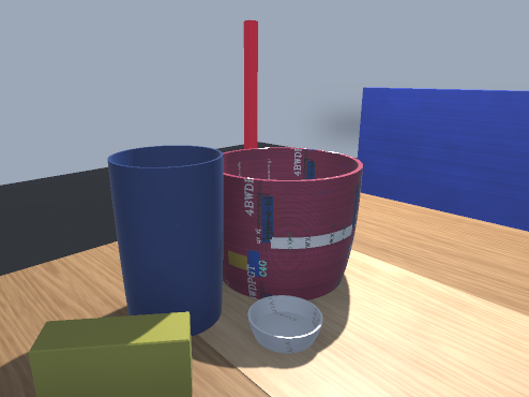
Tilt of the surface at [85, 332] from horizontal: 0°
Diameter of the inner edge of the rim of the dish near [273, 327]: 2.0 in
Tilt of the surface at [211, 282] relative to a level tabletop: 88°
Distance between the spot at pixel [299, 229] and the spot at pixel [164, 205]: 4.3 in
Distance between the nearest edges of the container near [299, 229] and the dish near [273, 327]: 0.5 in
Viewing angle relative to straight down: 73°
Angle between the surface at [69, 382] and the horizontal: 90°
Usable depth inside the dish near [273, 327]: 0.5 in
